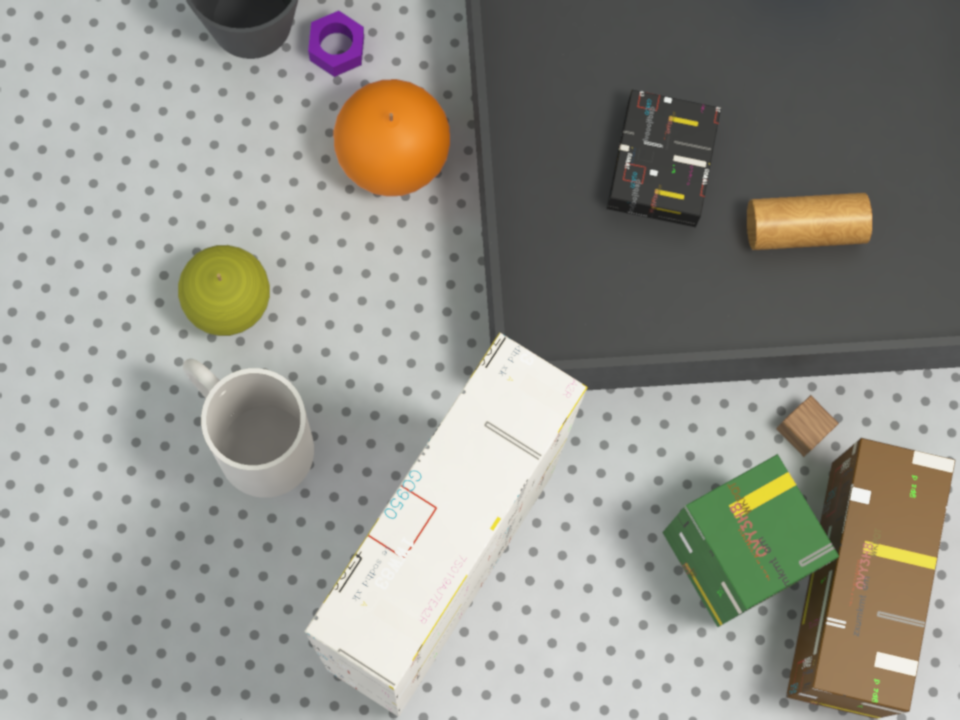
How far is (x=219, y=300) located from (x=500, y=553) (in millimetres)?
258

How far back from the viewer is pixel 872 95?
146.9cm

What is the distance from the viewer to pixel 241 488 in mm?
1374

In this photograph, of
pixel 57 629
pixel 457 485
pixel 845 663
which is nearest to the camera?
pixel 457 485

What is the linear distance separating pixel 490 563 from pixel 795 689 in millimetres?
229

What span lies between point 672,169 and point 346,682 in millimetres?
428

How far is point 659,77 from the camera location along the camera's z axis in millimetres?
1467

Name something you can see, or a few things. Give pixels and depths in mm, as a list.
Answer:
- box [446, 525]: 1093 mm

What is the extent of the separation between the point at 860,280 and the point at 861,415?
0.324ft

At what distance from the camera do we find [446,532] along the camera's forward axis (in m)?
1.092

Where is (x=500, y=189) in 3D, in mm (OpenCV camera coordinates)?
(15, -124, 1444)

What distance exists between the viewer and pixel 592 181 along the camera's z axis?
1447 mm

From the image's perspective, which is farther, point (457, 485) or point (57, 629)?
point (57, 629)

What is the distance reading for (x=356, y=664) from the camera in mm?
1075

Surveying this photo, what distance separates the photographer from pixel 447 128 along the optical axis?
1404 mm

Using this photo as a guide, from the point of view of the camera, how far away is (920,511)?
1.305 metres

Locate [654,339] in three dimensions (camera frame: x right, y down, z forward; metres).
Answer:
(0.125, -0.015, 1.422)

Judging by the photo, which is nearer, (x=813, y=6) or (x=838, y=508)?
(x=838, y=508)
